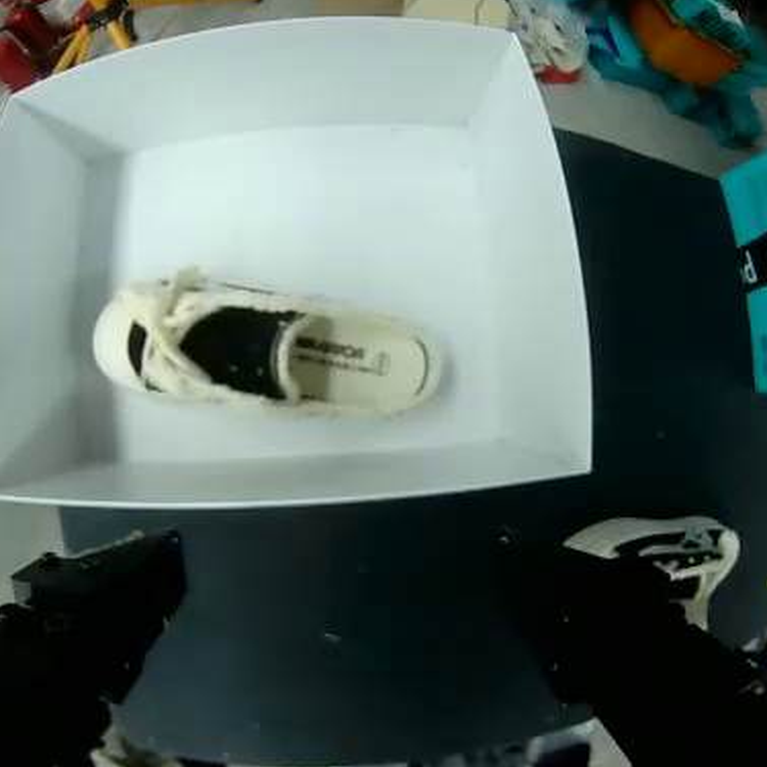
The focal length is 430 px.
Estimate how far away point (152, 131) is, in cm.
30.8
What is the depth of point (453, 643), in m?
0.350
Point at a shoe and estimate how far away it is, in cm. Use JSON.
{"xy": [187, 336], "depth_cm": 27.7}
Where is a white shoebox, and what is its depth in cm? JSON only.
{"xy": [363, 162], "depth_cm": 34.0}
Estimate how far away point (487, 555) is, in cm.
34.7
